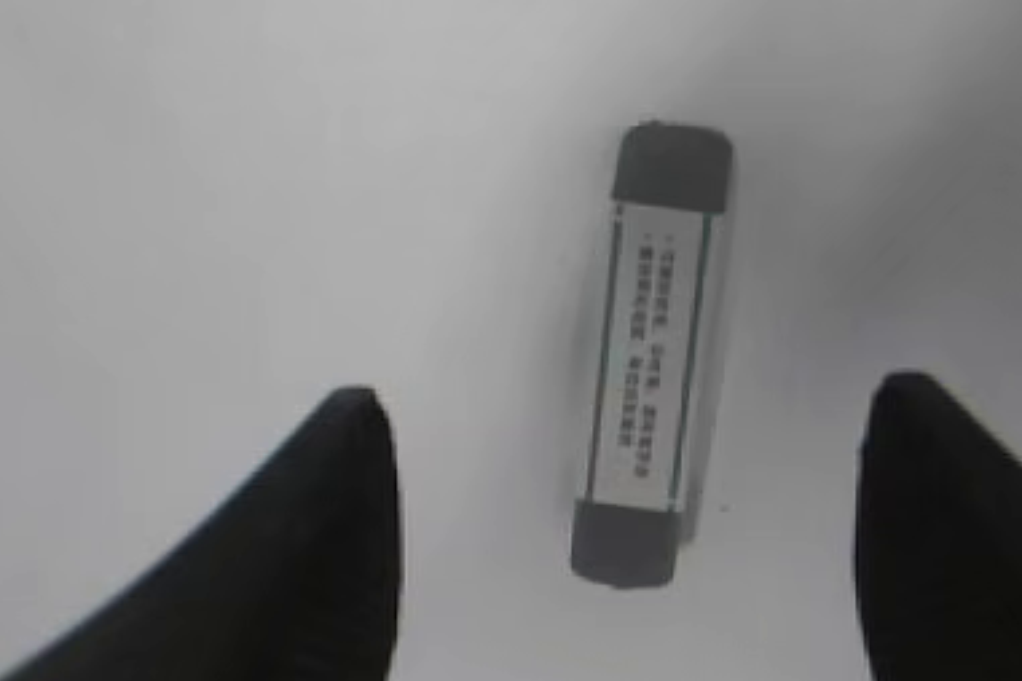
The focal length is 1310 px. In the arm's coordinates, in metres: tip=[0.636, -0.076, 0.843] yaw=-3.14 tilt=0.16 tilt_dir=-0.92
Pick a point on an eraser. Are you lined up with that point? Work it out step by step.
Eraser: at (658, 349)
Going straight down, the gripper lands at: (665, 264)
Error right in the image ≈ -0.001 m
Error up in the image ≈ -0.012 m
Image right, in the arm's axes = (cos(yaw), sin(yaw)) = (cos(-3.14), sin(-3.14)) = (-1.000, -0.002)
Image up, in the arm's axes = (-sin(yaw), cos(yaw)) = (0.002, -1.000)
Move = error right * image right + error up * image up = -0.001 * (-1.000, -0.002) + (-0.012) * (0.002, -1.000) = (0.001, 0.012) m
New position = tip + move = (0.636, -0.076) + (0.001, 0.012) = (0.637, -0.064) m
Distance to move = sqrt(0.001^2 + 0.012^2) = 0.012 m
Lined up (within 0.02 m)? 0.012 < 0.02, so yes
